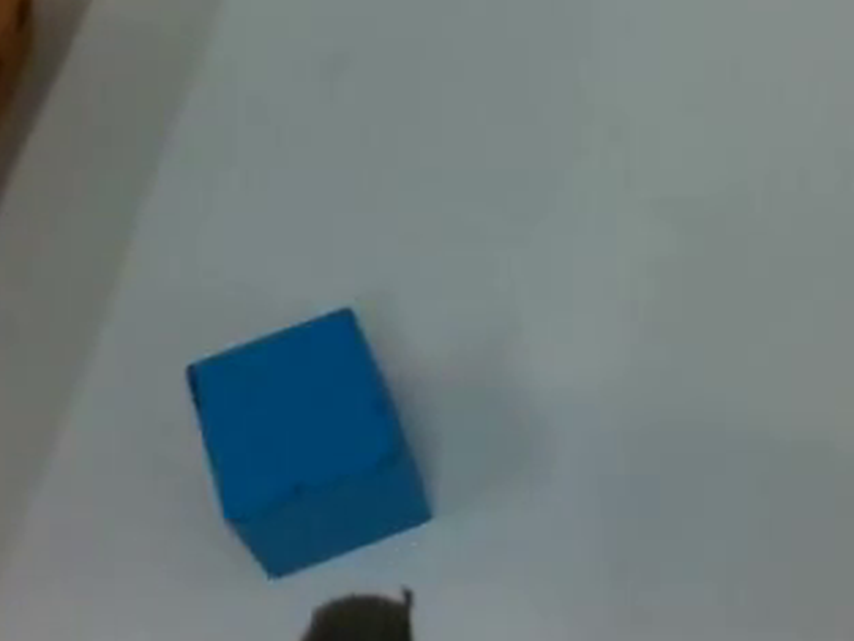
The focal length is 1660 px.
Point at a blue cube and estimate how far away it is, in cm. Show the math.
Position in the image: (301, 429)
Edge pixels: (264, 339), (343, 552)
Apparent size = √((343 − 264)² + (552 − 339)²) = 227 px
True size ≈ 6.5 cm
Depth = focal length × true size ÷ apparent size = 1660 × 6.5 ÷ 227 = 47.5 cm
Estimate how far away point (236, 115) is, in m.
0.56
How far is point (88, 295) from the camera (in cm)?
53.5
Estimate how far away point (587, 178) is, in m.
0.53
